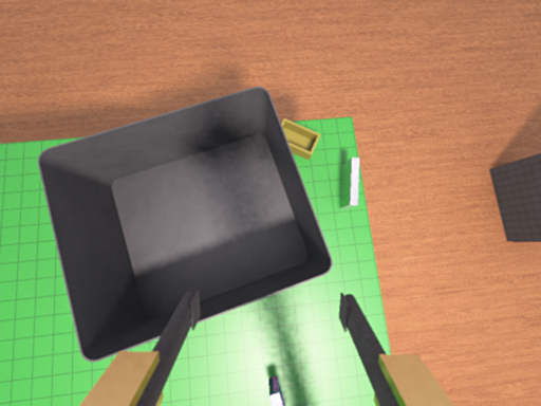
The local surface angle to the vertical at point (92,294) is 0 degrees.
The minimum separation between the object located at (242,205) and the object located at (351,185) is 10 cm.
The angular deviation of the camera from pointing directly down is 9 degrees.
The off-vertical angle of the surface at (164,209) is 90 degrees.
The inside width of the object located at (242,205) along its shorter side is 29 cm.
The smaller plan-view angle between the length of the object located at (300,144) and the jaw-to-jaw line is 24 degrees.
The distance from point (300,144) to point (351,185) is 15 cm.
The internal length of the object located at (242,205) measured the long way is 34 cm.
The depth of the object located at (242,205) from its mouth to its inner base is 17 cm.
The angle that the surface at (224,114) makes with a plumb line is 0 degrees.
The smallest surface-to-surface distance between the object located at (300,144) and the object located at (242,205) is 1 cm.
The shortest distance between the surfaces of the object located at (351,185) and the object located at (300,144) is 7 cm.
